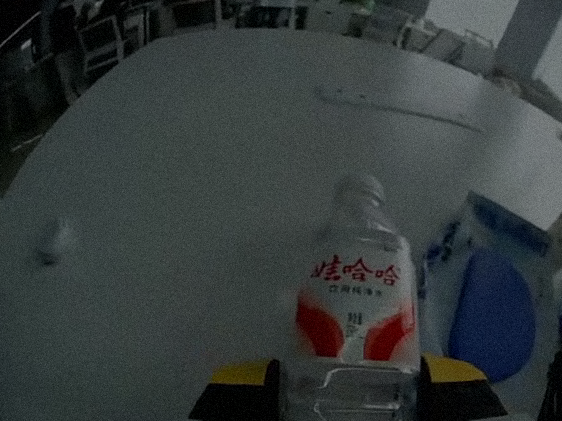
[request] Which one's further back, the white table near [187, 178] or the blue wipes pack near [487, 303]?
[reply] The white table
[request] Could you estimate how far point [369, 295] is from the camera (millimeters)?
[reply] About 89 mm
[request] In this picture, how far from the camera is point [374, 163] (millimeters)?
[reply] About 235 mm
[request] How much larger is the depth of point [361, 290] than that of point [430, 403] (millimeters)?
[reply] About 33 mm
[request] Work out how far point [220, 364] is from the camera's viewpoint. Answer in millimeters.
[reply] About 118 mm
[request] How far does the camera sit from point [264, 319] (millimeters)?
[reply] About 136 mm
